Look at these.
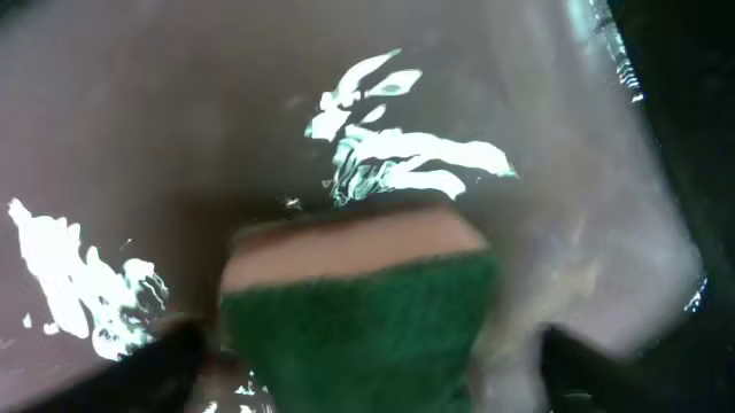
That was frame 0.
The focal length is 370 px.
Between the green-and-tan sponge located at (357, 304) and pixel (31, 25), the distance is 0.084m.
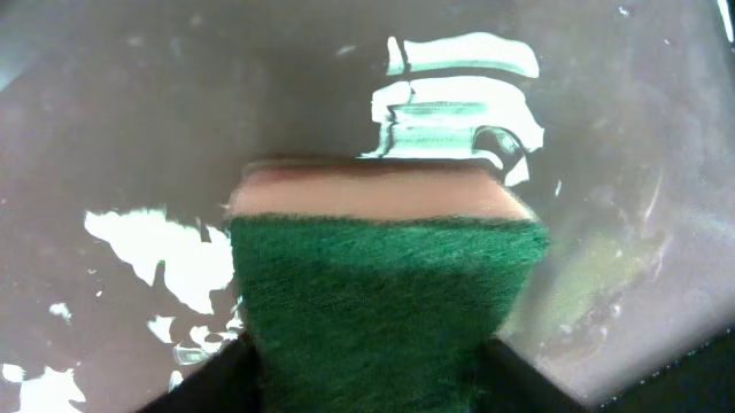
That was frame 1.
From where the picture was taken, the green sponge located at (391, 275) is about 0.072m away.
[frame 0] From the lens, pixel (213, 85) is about 0.081m away.
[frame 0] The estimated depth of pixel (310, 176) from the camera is 0.090m.
